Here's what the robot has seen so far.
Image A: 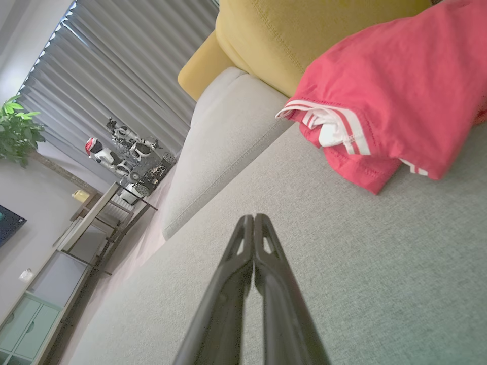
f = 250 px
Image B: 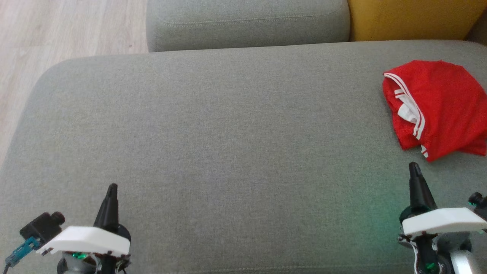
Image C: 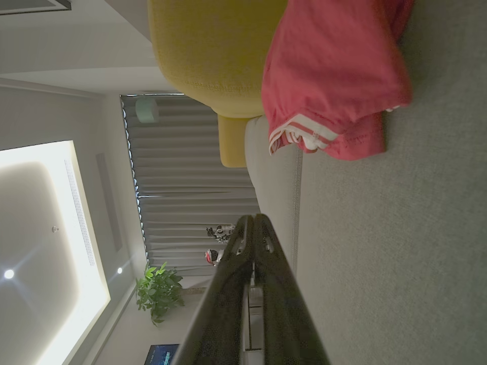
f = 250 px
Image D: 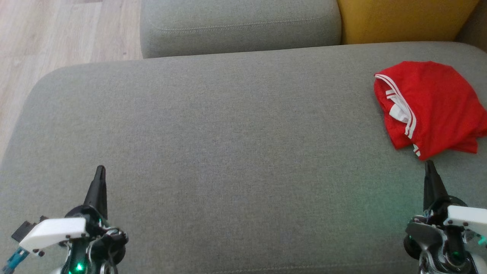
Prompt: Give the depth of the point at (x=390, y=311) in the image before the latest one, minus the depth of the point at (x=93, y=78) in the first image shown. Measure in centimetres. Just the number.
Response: -327.1

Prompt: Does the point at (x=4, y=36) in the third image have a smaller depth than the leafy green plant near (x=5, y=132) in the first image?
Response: Yes

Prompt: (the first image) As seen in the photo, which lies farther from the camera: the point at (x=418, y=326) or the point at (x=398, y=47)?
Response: point at (x=398, y=47)

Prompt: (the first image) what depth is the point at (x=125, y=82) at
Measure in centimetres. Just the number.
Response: 352.7

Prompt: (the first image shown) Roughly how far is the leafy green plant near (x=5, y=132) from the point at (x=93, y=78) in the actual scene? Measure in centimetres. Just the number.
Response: 121.9

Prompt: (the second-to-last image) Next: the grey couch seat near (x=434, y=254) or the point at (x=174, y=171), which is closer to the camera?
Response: grey couch seat near (x=434, y=254)

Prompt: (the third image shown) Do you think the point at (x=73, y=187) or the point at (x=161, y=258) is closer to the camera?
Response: point at (x=73, y=187)

